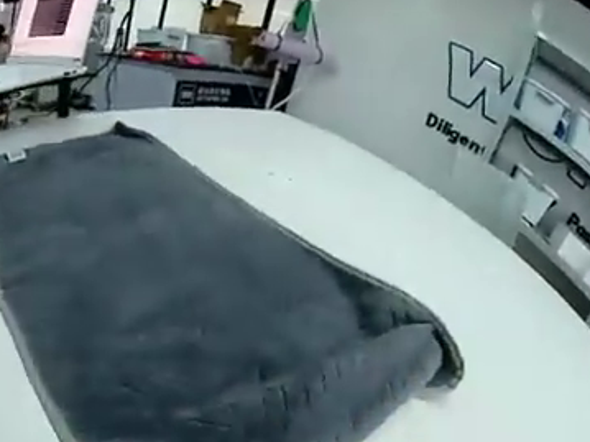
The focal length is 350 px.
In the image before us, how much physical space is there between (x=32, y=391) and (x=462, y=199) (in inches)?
58.63

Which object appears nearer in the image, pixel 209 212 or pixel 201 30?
pixel 209 212

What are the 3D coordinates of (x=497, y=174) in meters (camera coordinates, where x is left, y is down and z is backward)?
(-0.905, -0.253, -1.357)

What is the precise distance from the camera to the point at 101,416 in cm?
16.7

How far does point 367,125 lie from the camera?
2697mm

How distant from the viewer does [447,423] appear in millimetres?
269

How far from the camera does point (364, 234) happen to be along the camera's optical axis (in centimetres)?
54.8

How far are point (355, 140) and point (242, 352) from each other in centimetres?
268.4

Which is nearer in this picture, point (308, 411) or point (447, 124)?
point (308, 411)

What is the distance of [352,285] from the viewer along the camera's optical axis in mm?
378

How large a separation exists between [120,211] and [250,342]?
0.741 ft

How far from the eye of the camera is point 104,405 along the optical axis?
17.5 cm

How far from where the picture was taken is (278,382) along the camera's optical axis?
237 mm

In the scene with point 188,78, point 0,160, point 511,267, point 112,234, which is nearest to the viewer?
point 112,234

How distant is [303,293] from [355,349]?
8.6 centimetres

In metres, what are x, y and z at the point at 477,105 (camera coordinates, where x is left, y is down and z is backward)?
(-1.366, -0.910, -2.227)

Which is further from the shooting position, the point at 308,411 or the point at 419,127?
the point at 419,127

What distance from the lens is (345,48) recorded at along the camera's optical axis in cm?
255.5

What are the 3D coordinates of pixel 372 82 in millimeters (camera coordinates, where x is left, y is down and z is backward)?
(-642, -1110, -2568)

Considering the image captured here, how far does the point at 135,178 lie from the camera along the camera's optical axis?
17.73 inches

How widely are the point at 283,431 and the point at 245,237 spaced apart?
0.246 meters

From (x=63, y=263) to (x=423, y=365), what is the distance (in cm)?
34.9

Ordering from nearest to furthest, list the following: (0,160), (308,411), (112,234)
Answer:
(308,411)
(112,234)
(0,160)
